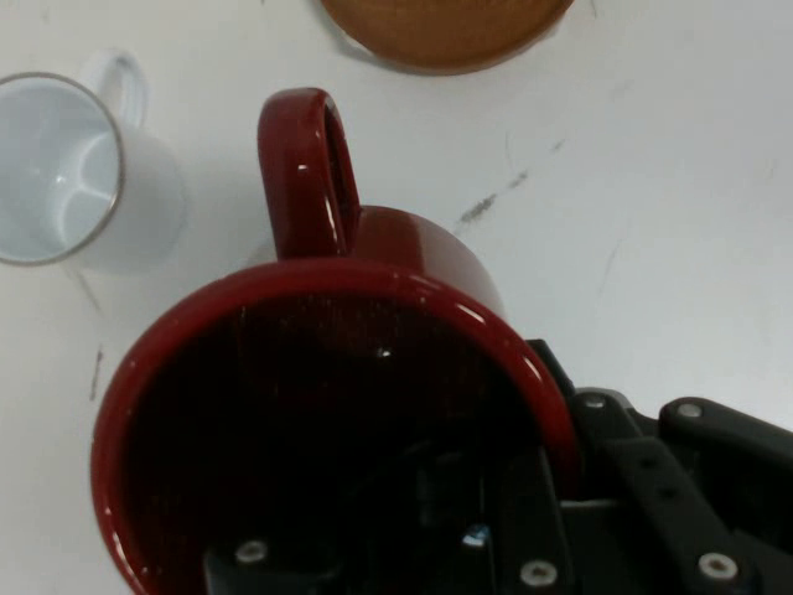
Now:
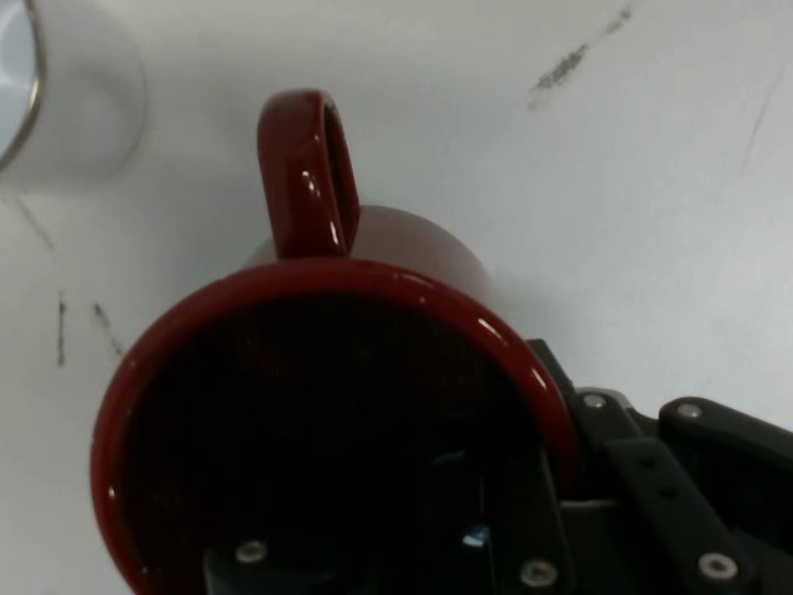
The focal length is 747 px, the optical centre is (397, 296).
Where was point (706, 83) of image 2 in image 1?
[578, 226]
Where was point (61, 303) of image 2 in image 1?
[99, 352]
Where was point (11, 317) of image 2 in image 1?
[61, 362]
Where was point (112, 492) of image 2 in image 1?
moved
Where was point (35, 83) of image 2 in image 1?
[114, 195]
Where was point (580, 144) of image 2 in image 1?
[490, 262]
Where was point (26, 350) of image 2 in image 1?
[68, 388]
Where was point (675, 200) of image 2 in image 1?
[556, 306]
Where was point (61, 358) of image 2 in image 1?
[93, 395]
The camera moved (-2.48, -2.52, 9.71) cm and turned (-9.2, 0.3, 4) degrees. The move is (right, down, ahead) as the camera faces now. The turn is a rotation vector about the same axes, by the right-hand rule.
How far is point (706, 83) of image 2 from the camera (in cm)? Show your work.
In image 1: (578, 226)
Lens distortion: small
Corrected for the turn = (578, 226) rotated by (9.2, -0.3, -4) degrees = (569, 89)
Parallax in x = 569 - 706 = -137 px
Pixels from centre = 569 - 397 = 172 px
Depth = (focal length * move right - pixels from centre * move ahead) / parallax = (747 * (-2.48) - 172 * 9.71) / (-137) = (-1852.56 - 1670.12) / (-137) = -3522.68 / (-137) = 25.7 cm
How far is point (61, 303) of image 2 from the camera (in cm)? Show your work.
In image 1: (99, 352)
Lens distortion: small
Corrected for the turn = (99, 352) rotated by (9.2, -0.3, -4) degrees = (95, 253)
Parallax in y = 253 - 303 = -50 px
Pixels from centre = 253 - 296 = -43 px
Depth = (focal length * move down - pixels from centre * move ahead) / parallax = (747 * (-2.52) - (-43) * 9.71) / (-50) = (-1882.44 - (-417.53)) / (-50) = -1464.91 / (-50) = 29.3 cm
